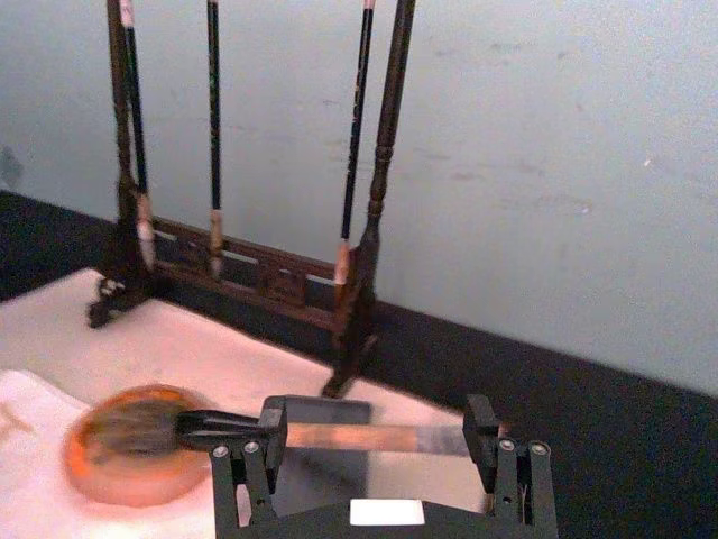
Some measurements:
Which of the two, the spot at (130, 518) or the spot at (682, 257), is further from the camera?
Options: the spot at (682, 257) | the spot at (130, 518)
the spot at (682, 257)
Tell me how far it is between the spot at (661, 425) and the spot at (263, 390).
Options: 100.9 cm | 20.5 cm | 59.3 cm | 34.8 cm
34.8 cm
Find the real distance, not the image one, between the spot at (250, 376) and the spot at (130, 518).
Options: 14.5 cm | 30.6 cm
14.5 cm
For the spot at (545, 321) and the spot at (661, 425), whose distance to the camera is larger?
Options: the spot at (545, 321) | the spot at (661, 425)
the spot at (545, 321)
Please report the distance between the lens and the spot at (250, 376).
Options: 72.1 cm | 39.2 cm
39.2 cm
